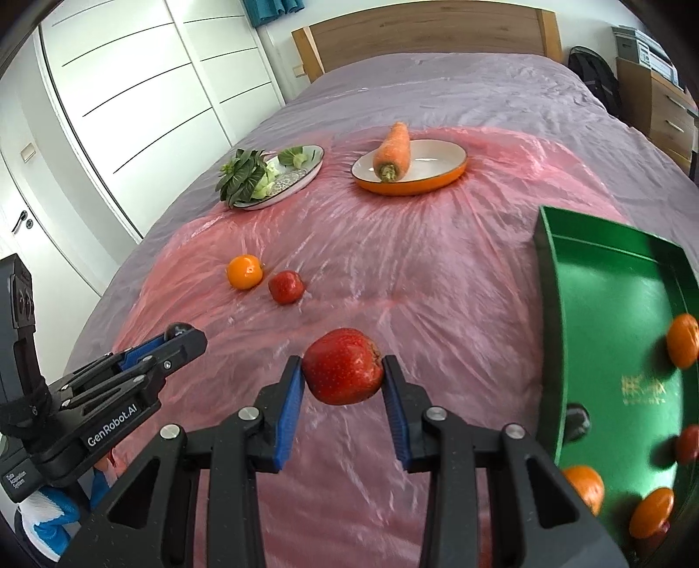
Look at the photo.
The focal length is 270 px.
> Along the viewing direction, how far away is the surface at (517, 340)?
15.2 centimeters
> The surface at (386, 202) is it farther from camera than the surface at (568, 253)? (yes/no)
yes
> How far back is the surface at (309, 264) relative to the surface at (290, 495), as seen by the camera?
13.6 centimeters
> I'd like the distance from the camera to the surface at (206, 378).
21.3 centimeters
> At what distance from the camera does the surface at (485, 359) appear?
15.3 centimeters
> Estimate, in the real 3D scene, the distance from the surface at (290, 495) to the surface at (386, 202).
30.8 centimeters
> Based on this photo, what's the distance between the surface at (206, 378) and the surface at (309, 264)?
15.0 centimeters
> Estimate the real-world distance between the surface at (485, 359) and the surface at (568, 253).
13.9 centimeters
